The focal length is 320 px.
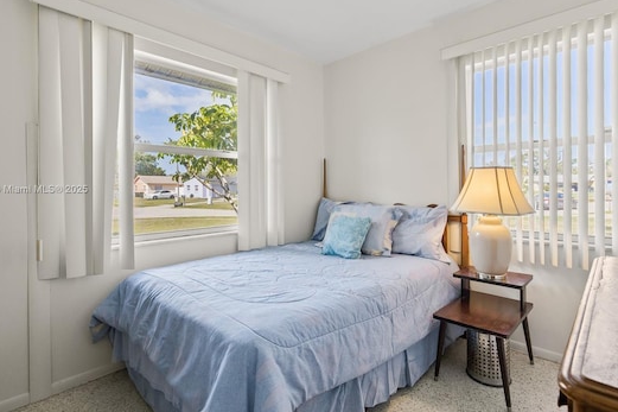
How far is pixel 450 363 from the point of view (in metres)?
2.24

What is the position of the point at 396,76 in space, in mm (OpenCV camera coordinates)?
(821, -1207, 2922)

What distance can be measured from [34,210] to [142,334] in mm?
967

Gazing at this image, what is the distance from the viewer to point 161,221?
2577 millimetres

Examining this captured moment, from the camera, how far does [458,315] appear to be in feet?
6.56

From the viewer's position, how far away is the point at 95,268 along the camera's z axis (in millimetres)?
2079

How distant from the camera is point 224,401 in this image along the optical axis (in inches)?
46.0

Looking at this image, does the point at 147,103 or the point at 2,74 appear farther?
the point at 147,103

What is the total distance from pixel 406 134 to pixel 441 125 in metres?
0.33

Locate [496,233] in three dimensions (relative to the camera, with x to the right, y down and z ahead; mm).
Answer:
(1171, 165, 1996)

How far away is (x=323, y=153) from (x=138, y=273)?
7.21ft

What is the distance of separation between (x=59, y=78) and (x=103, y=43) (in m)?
0.36

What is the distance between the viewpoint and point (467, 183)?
81.5 inches

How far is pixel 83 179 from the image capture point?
201 cm

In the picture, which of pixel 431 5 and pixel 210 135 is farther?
pixel 210 135

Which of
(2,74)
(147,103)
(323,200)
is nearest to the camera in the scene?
(2,74)

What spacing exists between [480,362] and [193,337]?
5.65 ft

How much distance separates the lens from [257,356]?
3.95 feet

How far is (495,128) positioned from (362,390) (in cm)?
198

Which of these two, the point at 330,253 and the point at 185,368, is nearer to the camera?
the point at 185,368

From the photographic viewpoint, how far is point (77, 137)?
195cm

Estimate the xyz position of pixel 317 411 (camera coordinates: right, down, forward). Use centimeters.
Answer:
(4, 89, 145)

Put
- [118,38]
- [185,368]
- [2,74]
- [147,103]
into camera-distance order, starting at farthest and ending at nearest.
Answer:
[147,103], [118,38], [2,74], [185,368]
